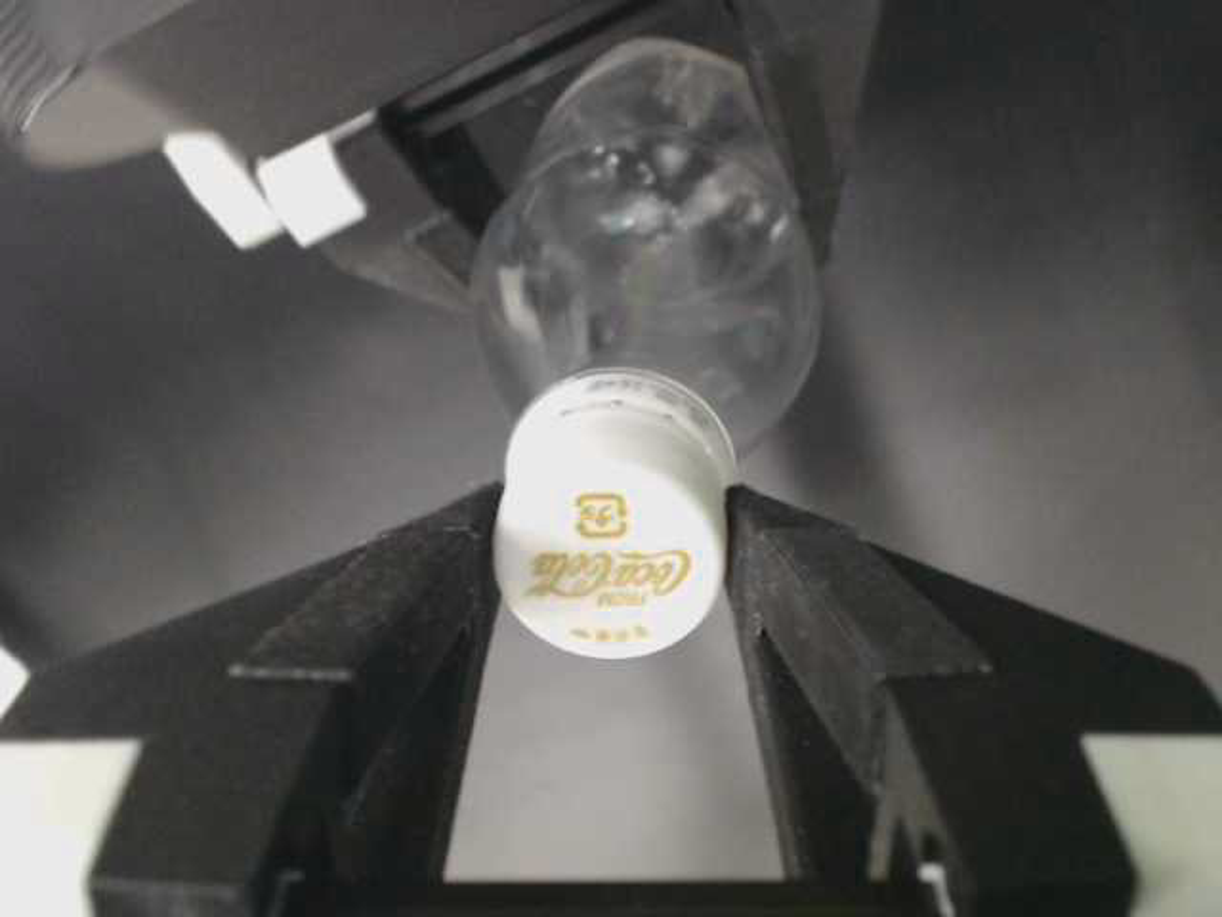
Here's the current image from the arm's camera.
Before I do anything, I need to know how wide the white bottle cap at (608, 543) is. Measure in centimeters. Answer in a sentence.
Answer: The white bottle cap at (608, 543) is roughly 2.7 cm across.
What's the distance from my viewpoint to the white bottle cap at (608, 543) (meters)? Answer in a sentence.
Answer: The distance from the camera to the white bottle cap at (608, 543) is 0.149 m.
